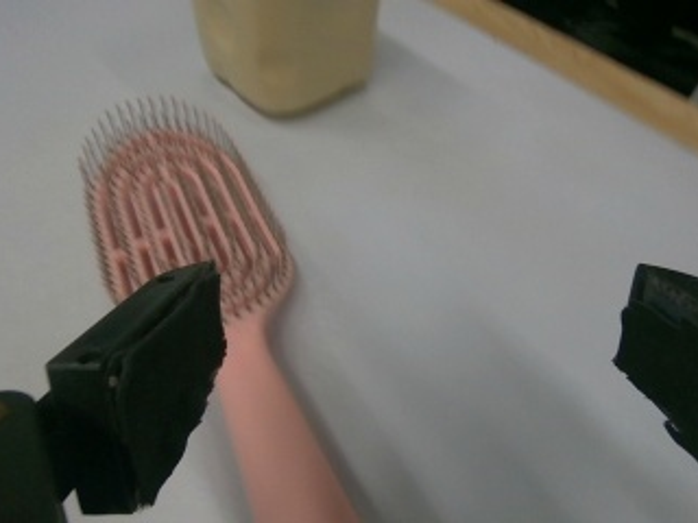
Can you tell me which is farther away, point (566, 502) or point (426, 269)?
point (426, 269)
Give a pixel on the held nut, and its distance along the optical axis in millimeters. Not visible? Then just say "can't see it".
can't see it
Quick one: depth of the brush seen at (188, 219) in millimeters? Not visible? Then just say "can't see it".
210
